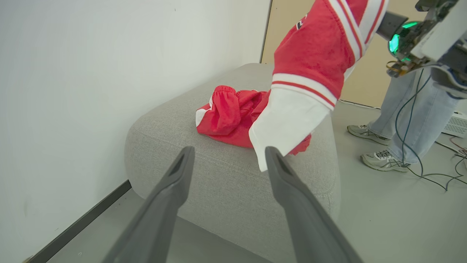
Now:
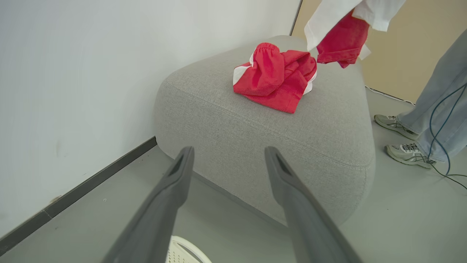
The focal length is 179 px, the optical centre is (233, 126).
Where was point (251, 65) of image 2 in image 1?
[210, 107]
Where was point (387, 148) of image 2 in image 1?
[362, 157]
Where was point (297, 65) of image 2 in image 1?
[251, 103]
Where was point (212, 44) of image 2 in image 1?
[182, 80]
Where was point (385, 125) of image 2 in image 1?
[358, 134]
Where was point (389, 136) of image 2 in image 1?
[364, 144]
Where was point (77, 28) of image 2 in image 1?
[37, 90]
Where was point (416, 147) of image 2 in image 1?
[388, 154]
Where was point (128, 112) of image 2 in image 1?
[98, 159]
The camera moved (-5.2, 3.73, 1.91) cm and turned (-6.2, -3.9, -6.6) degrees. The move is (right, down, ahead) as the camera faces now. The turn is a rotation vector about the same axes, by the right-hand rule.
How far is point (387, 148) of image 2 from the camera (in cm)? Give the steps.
In image 1: (362, 157)
Lens distortion: too large to triangulate
Depth by eye ≈ 89.3 cm
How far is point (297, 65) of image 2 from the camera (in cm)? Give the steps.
In image 1: (251, 103)
Lens distortion: small
With the camera's turn undone = (251, 103) rotated by (6.2, 3.9, 6.6) degrees = (268, 86)
Disparity in x = 268 − 297 = -29 px
Pixels from centre = 268 − 233 = 35 px
Depth = (focal length × move right − pixels from centre × move ahead) / disparity = (179 × (-5.2) − 35 × 1.91) / (-29) = (-930.8 − 66.85) / (-29) = -997.65 / (-29) = 34.4 cm
